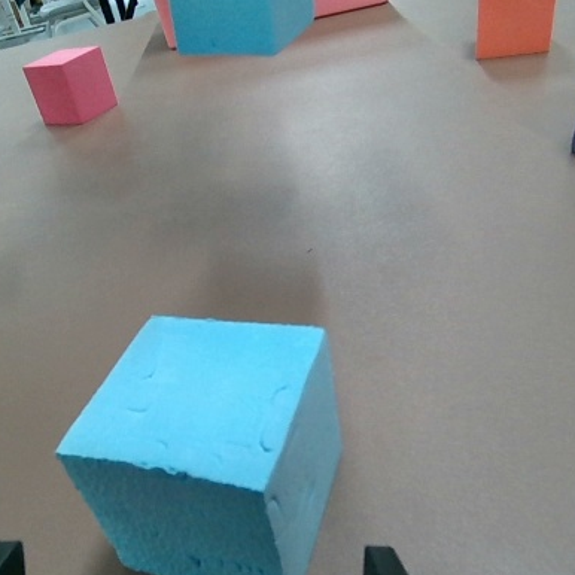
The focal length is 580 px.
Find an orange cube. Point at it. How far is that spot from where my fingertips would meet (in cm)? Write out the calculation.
Where the fingertips would meet: pixel (199, 557), depth ≈ 16.4 cm
Orange cube: pixel (517, 17), depth ≈ 48.5 cm
Forward = object depth − fingertip depth = 48.5 − 16.4 = 32.1 cm
Right of the fingertips ≈ 24.9 cm
Down from the fingertips ≈ -34.1 cm
Distance = √(forward² + right² + down²) = √(32.1² + 24.9² + (-34.1)²) = 53.0 cm
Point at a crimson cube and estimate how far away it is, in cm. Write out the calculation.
Pixel: (70, 81)
Edge pixels: (58, 50), (86, 121)
Apparent size = √((86 − 58)² + (121 − 50)²) = 76 px
Actual size ≈ 8.0 cm
Distance from the camera = focal length × actual size ÷ apparent size = 580 × 8.0 ÷ 76 = 61.1 cm
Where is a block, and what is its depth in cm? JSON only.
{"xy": [201, 450], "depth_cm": 14.2}
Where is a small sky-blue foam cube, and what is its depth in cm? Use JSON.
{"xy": [219, 21], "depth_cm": 29.6}
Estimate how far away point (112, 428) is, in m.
0.15
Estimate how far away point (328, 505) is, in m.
0.19
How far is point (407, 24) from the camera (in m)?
0.66
